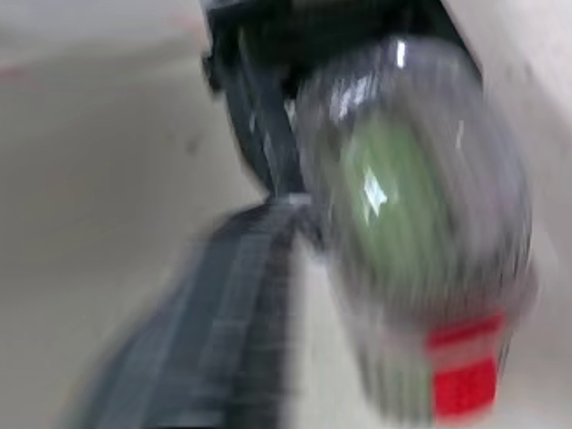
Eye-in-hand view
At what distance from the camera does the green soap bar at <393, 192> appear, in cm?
12 cm.
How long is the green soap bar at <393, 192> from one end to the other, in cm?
3 cm, roughly.
